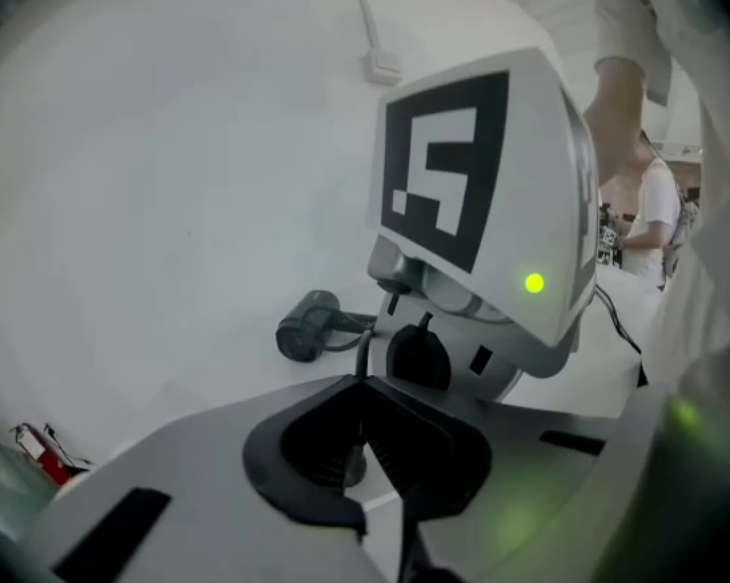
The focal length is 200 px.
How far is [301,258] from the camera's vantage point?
46.5 cm

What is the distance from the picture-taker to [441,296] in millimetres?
98

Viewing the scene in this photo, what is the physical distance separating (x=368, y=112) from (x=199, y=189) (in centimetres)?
44.2

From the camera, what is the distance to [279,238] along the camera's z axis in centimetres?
42.8

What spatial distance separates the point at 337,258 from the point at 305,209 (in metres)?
0.145

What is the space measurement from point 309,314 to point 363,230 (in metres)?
0.294

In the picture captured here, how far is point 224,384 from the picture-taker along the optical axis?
302mm

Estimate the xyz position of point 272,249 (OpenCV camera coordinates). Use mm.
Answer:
(-213, -95, 430)

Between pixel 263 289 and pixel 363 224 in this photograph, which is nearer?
pixel 263 289

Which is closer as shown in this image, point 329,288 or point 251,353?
point 251,353

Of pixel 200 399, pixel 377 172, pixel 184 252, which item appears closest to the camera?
pixel 377 172

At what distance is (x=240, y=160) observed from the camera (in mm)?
333

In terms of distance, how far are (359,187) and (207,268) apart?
410mm

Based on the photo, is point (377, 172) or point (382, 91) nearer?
point (377, 172)

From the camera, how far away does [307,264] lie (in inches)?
18.71

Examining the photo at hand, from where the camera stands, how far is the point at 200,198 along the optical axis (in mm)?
326

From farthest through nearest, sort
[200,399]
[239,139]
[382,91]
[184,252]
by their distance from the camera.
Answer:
[382,91] > [184,252] > [239,139] > [200,399]

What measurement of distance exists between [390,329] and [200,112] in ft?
1.827

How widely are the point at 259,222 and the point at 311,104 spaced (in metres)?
0.305

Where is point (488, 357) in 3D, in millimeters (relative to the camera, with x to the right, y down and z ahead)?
(71, 39, 106)

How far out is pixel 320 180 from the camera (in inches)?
16.42

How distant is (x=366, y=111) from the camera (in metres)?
0.394

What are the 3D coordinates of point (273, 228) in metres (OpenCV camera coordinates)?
(-0.206, -0.141, 0.414)
